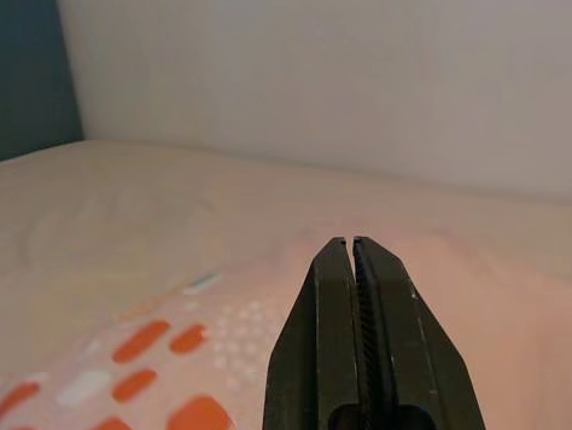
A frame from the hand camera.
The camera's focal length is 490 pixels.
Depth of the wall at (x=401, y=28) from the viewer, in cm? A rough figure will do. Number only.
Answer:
85
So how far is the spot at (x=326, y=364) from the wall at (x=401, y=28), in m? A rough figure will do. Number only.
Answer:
0.88
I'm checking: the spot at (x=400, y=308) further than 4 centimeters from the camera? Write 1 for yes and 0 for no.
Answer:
1
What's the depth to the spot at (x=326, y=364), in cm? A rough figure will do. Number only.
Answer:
7
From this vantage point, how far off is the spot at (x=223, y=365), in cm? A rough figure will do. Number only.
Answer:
27
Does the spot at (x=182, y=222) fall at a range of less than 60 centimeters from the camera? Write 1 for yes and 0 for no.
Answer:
0
